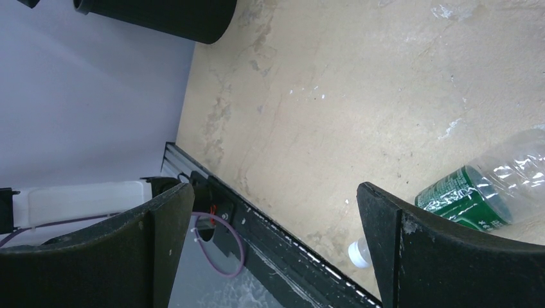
forward distance from the fingertips along the tool axis to the green label	1.7 inches
the green label offset from gripper (L/R)	right by 6.2 inches
